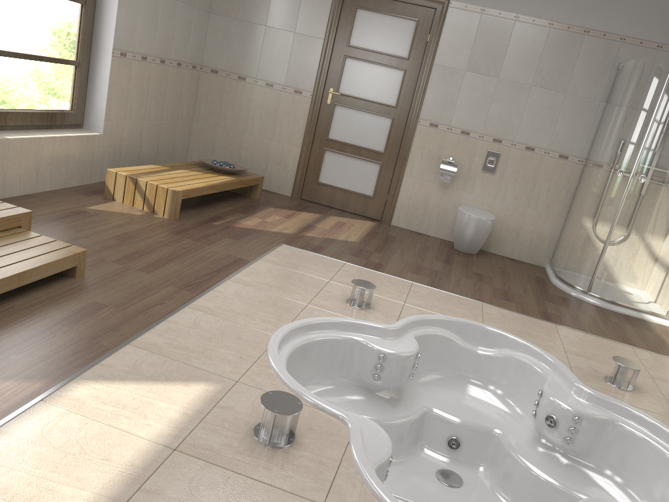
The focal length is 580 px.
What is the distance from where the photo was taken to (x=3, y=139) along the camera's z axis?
3684 mm

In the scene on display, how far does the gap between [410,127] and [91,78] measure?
9.24ft

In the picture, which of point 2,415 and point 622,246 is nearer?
point 2,415

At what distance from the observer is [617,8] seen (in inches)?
194

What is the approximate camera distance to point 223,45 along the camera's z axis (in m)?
5.80

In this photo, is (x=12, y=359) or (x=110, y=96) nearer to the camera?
(x=12, y=359)

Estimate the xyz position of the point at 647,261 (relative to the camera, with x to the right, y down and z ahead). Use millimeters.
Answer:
(2428, 78, 4490)

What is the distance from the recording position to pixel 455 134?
5462mm

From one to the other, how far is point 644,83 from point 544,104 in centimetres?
95

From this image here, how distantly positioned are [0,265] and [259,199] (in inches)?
124

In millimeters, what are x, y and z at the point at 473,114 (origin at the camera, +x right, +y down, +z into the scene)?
(1290, -1266, 5385)

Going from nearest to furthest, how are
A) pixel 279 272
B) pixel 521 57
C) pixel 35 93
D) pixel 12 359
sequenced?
1. pixel 12 359
2. pixel 279 272
3. pixel 35 93
4. pixel 521 57

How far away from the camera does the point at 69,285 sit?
280 centimetres

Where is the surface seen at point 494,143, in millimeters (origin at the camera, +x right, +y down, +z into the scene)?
(1488, -1001, 5398)

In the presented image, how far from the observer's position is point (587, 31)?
5.02 m

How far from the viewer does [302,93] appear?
5719mm

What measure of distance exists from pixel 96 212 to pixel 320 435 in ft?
8.70

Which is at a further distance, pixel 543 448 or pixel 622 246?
pixel 622 246

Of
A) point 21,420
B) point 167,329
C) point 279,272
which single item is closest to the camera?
point 21,420

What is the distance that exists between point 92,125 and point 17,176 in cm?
94

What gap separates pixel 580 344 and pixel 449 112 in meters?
2.62

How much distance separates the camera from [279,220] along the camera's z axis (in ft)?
16.2

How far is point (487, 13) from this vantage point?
5.17 metres
